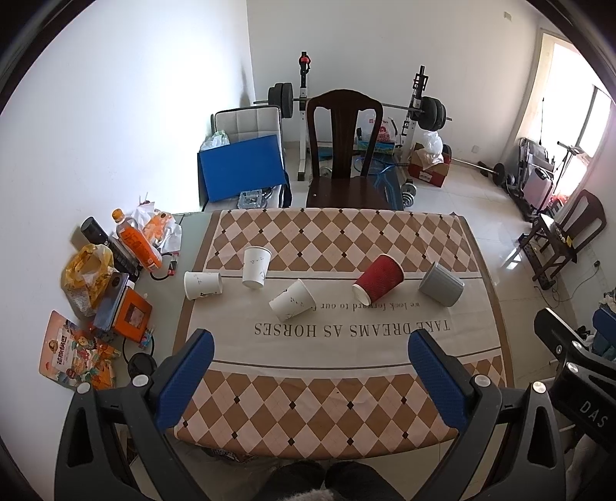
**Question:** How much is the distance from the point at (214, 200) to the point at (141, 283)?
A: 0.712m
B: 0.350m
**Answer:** A

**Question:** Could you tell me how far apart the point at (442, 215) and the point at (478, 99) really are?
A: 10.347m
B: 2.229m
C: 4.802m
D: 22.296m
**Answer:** B

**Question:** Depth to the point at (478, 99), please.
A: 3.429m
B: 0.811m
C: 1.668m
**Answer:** C

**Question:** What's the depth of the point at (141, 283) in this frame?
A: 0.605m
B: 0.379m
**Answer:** A

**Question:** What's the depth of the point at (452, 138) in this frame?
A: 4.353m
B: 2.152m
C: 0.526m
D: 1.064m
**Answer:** B

